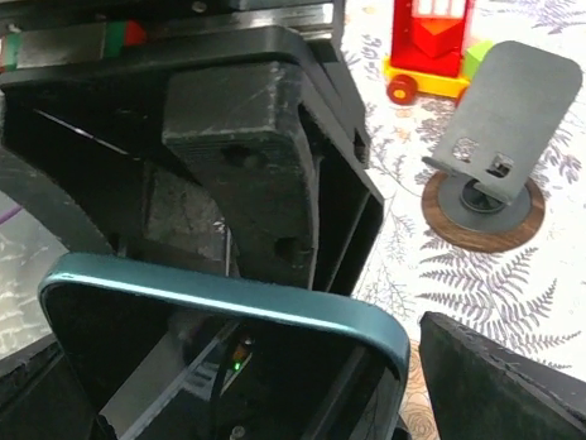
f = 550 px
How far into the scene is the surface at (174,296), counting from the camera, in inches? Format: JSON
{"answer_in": 3.7}
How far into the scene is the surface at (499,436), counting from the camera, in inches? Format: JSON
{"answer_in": 3.9}
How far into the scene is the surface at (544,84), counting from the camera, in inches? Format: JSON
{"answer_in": 14.6}
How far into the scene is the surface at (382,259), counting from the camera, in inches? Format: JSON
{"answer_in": 16.9}
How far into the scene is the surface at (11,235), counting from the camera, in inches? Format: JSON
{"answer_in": 19.0}
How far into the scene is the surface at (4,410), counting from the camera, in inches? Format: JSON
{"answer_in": 3.4}
